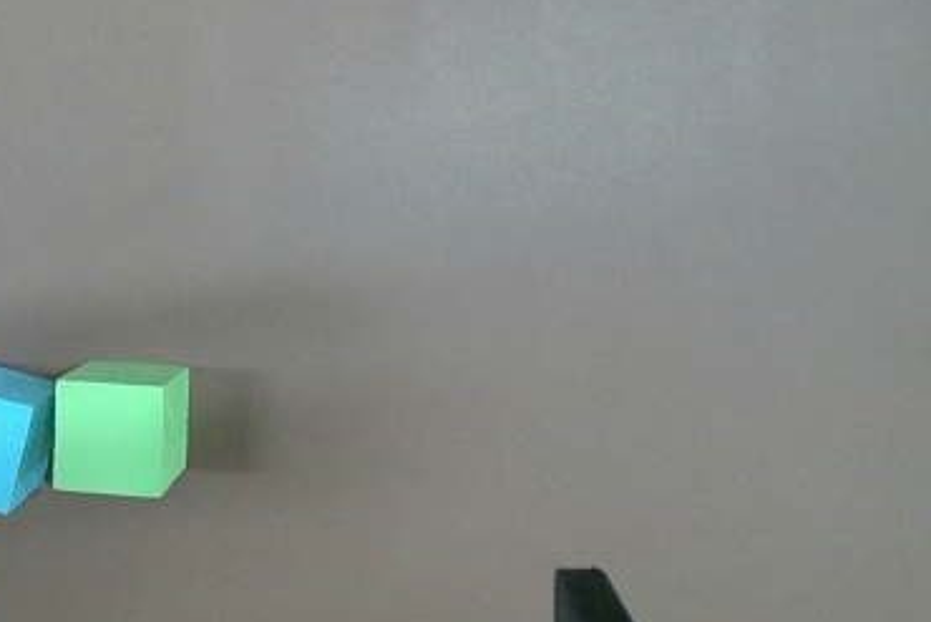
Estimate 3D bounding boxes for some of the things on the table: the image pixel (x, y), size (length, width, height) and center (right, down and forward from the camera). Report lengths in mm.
1. green cube: [122, 429]; [67, 66, 62]; [-187, 61, 535] mm

